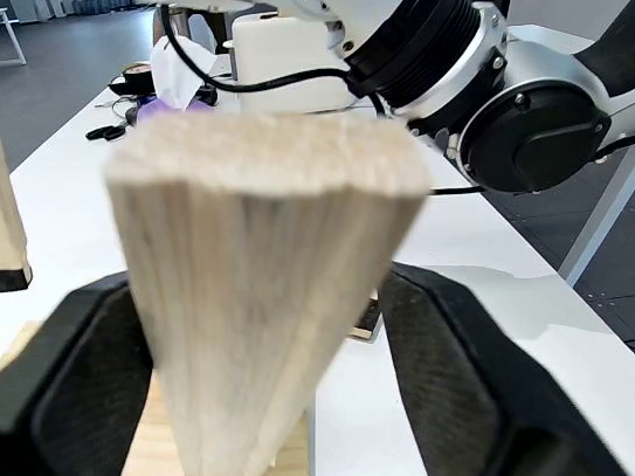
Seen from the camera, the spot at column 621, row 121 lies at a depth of 0.24 meters.
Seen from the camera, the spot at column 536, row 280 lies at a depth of 0.35 meters.
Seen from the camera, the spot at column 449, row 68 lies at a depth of 0.20 meters.
